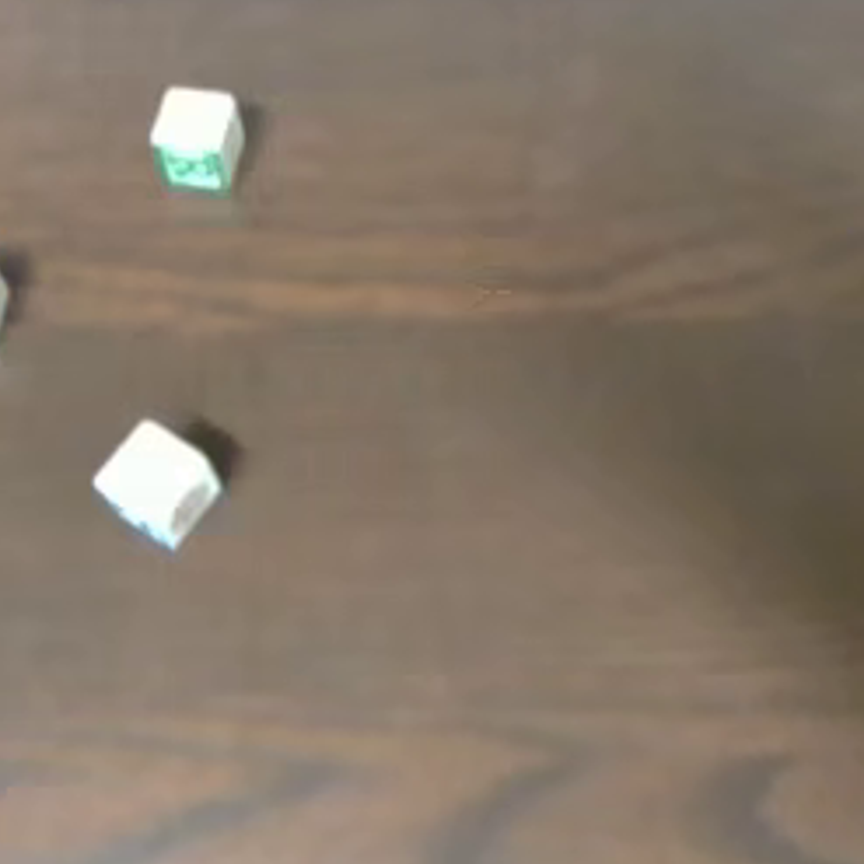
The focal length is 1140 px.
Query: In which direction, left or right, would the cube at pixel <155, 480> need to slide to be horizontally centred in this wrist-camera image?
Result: Right
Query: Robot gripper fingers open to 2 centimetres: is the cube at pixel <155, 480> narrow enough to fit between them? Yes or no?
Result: No
